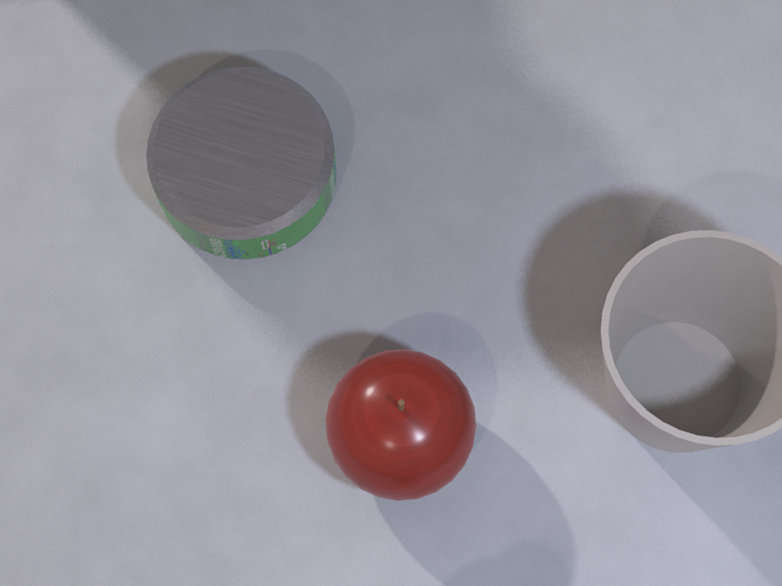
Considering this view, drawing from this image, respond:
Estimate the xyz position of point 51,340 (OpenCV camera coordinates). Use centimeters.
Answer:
(-15.5, 2.2, 63.9)

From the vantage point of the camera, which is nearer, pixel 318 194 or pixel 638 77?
pixel 318 194

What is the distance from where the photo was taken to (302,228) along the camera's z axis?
637mm

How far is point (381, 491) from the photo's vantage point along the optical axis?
22.83 inches

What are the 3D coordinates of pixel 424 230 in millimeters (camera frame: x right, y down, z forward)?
(16, -29, 655)

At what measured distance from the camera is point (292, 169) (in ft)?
2.058

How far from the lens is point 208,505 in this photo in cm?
61.5

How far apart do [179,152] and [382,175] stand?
98 mm

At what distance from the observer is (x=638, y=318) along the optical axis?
0.621 meters

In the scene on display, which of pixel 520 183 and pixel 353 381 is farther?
pixel 520 183

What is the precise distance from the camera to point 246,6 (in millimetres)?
692

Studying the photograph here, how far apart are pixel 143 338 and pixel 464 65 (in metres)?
0.203

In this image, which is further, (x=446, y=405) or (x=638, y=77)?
(x=638, y=77)

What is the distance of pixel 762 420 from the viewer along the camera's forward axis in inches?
22.51

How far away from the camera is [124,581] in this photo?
1.986ft

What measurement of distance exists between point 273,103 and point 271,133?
1.5 centimetres

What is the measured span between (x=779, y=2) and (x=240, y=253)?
294mm

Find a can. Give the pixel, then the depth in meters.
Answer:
[242,162], 0.628 meters
